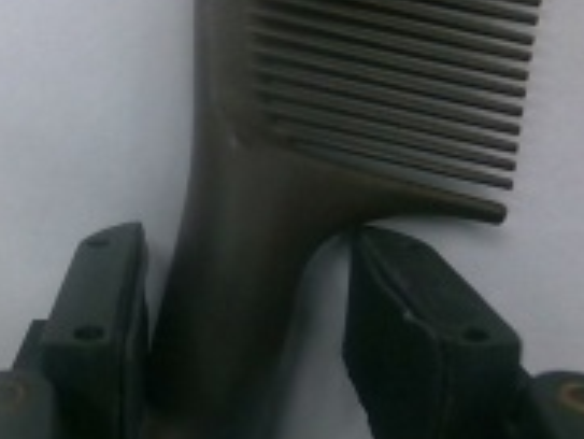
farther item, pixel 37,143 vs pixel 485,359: Pixel 37,143
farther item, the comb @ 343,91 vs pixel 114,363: The comb @ 343,91
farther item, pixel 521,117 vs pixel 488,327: Pixel 521,117
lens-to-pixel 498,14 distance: 10.8cm
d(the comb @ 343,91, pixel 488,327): 4.4cm
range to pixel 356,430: 11.2cm
